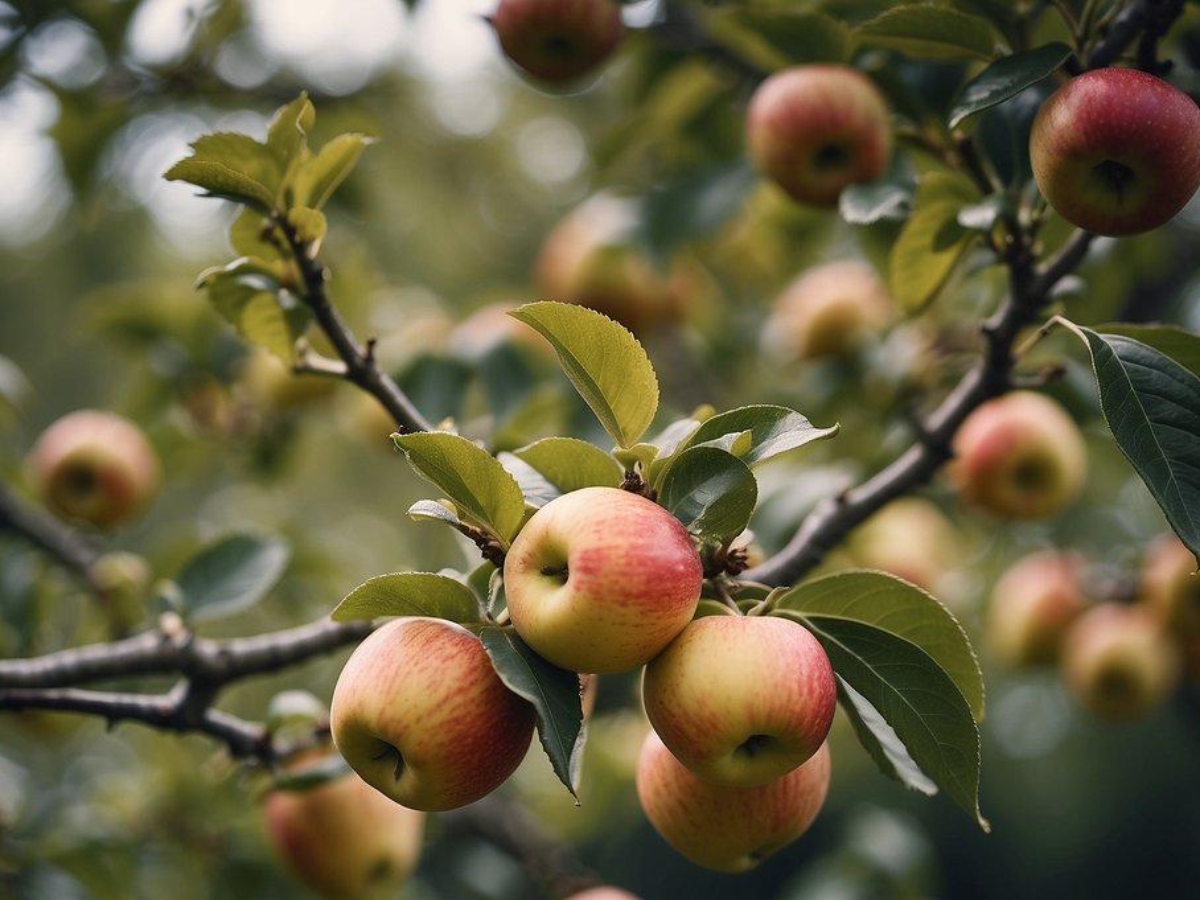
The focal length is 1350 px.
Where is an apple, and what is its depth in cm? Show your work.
Position in the image: (427, 715)
Endpoints: (352, 656), (506, 777)
Span in pixels = √((506 - 352)² + (777 - 656)²) = 196 px
Physical span ≈ 6.3 cm
Depth = focal length · physical span / span in pixels = 1350 · 6.3 / 196 = 43.4 cm
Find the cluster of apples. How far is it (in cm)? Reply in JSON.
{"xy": [1129, 631], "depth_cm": 84.9}
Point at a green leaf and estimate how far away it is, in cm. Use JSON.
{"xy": [1174, 442], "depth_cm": 46.3}
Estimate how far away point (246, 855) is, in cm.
86.1
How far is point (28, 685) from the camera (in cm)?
54.0
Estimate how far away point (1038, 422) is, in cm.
75.1
